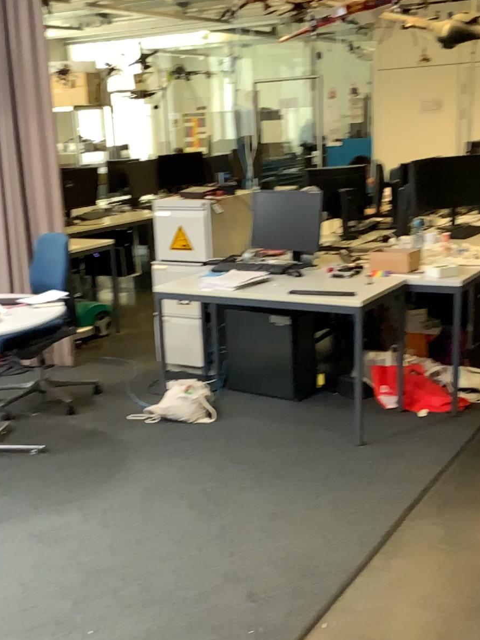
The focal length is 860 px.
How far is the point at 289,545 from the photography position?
128 inches

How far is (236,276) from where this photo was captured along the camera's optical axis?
15.5 feet

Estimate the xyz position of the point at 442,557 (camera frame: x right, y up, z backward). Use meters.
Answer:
(0.73, -0.86, -3.10)

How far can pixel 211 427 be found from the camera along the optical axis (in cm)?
453

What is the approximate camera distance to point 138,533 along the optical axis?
134 inches

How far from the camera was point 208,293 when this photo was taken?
14.7 feet

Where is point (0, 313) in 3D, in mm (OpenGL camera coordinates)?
(-1170, 31, -4207)

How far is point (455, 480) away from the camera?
3.76 meters

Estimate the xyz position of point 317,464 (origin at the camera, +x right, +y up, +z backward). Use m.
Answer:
(0.36, -0.67, -4.02)

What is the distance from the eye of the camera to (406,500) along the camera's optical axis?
3577mm

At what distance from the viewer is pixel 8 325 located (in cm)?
396

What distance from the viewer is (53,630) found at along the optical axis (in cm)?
273
